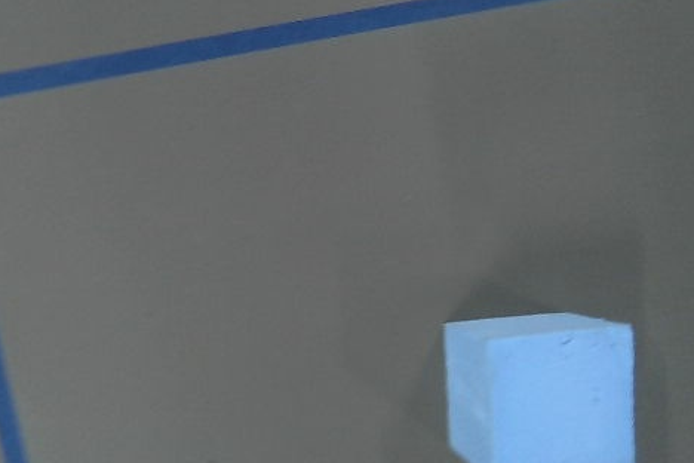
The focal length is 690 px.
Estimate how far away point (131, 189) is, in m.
0.311
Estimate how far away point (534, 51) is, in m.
0.328
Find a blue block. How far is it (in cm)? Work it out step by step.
Pixel: (540, 385)
Opposite edges: (449, 404), (632, 395)
Span in the image = sqrt((632 - 449)^2 + (404 - 395)^2) = 183 px
True span ≈ 8.0 cm
Depth = focal length * true span / span in the image = 690 * 8.0 / 183 = 30.2 cm
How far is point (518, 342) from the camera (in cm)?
27.4
